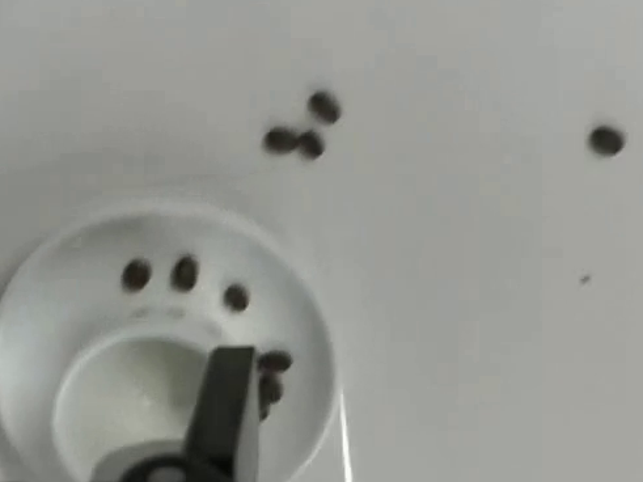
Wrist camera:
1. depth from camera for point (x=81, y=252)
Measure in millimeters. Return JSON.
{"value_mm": 330}
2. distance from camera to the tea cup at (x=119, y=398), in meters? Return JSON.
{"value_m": 0.349}
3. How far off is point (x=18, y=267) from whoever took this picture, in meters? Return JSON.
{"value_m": 0.338}
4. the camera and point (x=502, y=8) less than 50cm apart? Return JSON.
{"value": true}
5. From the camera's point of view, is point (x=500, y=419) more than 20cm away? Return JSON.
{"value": true}
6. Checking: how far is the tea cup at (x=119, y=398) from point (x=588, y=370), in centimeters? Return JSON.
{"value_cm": 17.3}
